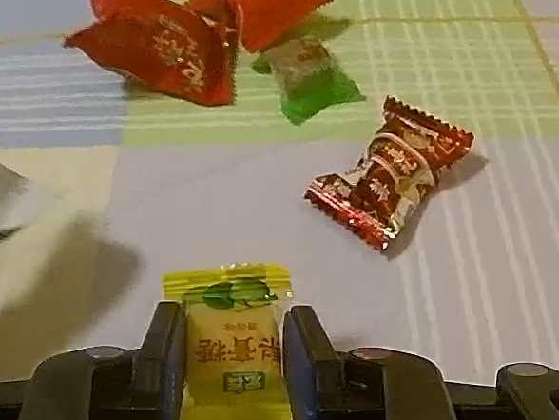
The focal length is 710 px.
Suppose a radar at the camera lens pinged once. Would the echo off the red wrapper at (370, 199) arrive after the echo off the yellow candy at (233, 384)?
yes
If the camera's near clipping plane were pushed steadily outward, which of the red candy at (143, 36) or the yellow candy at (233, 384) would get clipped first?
the yellow candy
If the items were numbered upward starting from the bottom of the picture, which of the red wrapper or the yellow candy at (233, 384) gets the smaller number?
the yellow candy
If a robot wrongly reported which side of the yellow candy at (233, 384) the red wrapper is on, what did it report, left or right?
left
